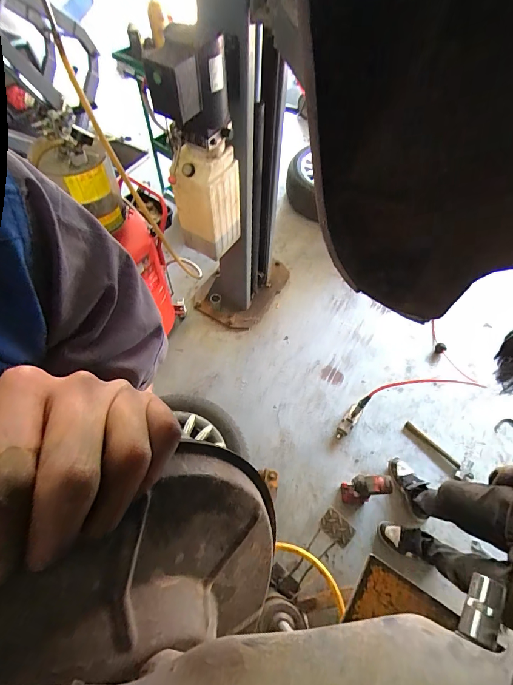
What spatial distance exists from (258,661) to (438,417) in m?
1.939

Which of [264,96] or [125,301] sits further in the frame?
[264,96]

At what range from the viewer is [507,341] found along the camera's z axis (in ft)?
1.867

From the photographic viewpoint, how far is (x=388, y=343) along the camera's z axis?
6.734 ft

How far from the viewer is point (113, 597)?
0.181 metres

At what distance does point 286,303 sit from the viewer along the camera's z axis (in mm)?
2199

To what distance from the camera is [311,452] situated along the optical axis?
179.3 cm

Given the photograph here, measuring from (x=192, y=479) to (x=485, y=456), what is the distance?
2.001 meters

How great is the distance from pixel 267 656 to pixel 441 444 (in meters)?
1.886

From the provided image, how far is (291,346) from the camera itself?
6.756ft

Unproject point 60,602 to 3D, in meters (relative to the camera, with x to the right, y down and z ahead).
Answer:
(-0.086, 0.114, 0.161)

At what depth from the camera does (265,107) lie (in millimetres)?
1334

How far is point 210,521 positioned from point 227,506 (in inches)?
0.56

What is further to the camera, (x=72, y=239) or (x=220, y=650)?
(x=72, y=239)

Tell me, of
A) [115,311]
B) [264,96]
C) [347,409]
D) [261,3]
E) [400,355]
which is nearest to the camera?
[115,311]

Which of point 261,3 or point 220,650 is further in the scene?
point 261,3

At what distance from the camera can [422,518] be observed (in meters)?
1.535

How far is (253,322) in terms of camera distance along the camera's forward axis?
212.3cm

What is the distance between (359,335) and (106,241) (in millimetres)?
1963

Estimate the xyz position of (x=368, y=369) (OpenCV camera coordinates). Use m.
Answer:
(0.615, 0.146, 1.967)

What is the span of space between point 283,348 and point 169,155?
130.2cm

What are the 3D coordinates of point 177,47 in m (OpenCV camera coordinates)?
(-0.206, -0.768, 0.932)

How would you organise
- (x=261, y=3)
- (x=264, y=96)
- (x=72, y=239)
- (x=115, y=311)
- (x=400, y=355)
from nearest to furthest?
(x=72, y=239) < (x=115, y=311) < (x=261, y=3) < (x=264, y=96) < (x=400, y=355)
